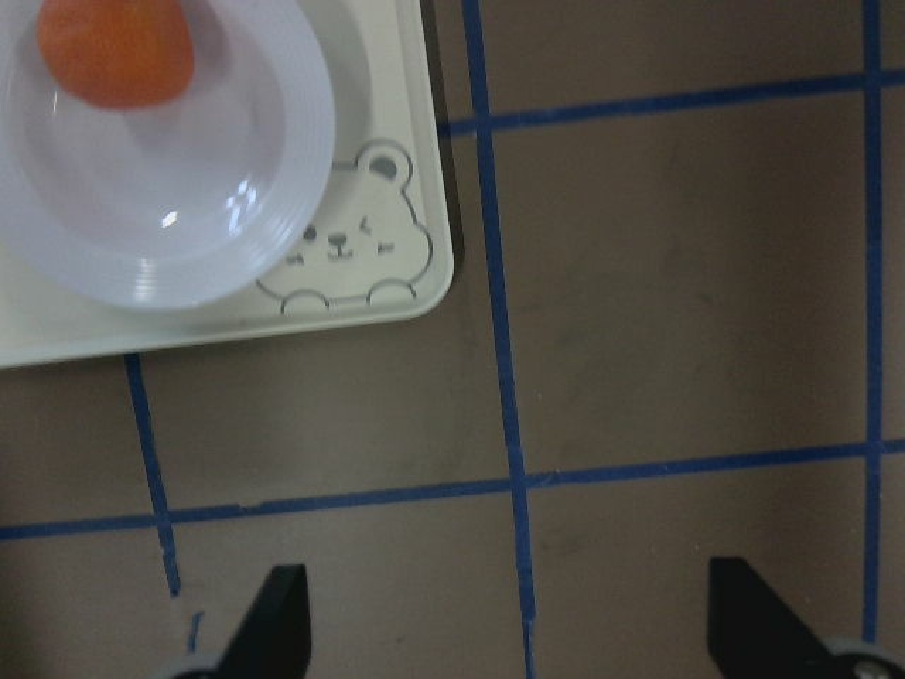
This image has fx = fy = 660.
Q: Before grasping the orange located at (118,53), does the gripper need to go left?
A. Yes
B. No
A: A.
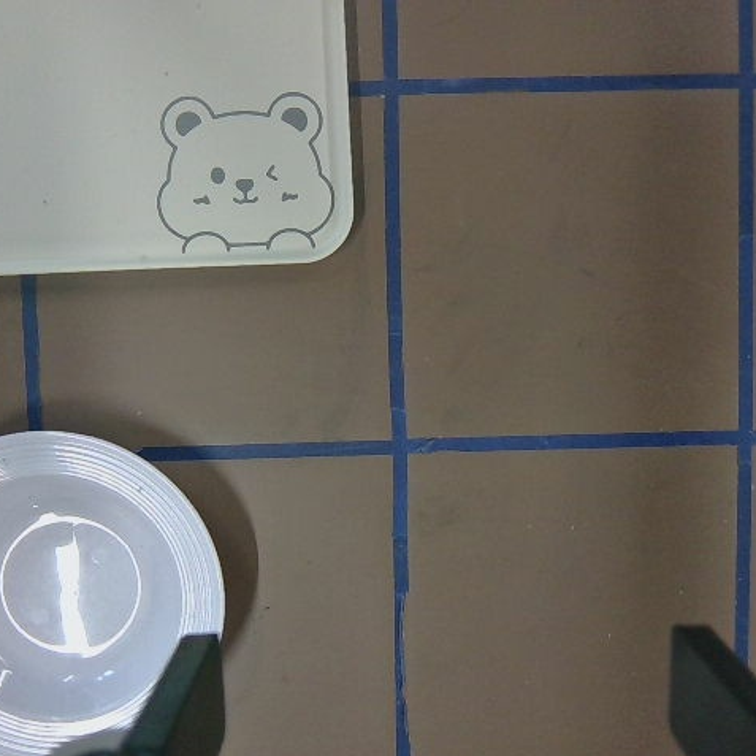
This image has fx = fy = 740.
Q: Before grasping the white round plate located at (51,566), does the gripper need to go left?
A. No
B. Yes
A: B.
